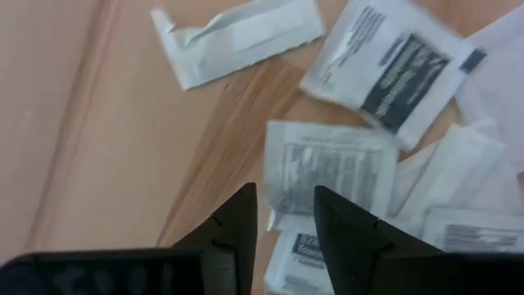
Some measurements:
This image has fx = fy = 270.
farther from the fingertips — the narrow white strip packet at pixel column 297, row 275 or the white printed packet at pixel column 395, row 64?
A. the narrow white strip packet
B. the white printed packet
B
what move in the camera's directions, left/right, up/down and forward/back, gets the narrow white strip packet at pixel column 297, row 275 to where the little white strip packet at pixel column 468, row 152 is?
A. 3 in right, 2 in down, 1 in back
B. 3 in right, 2 in up, 1 in back
C. 3 in left, 2 in up, 1 in back
D. 3 in left, 2 in down, 1 in back
B
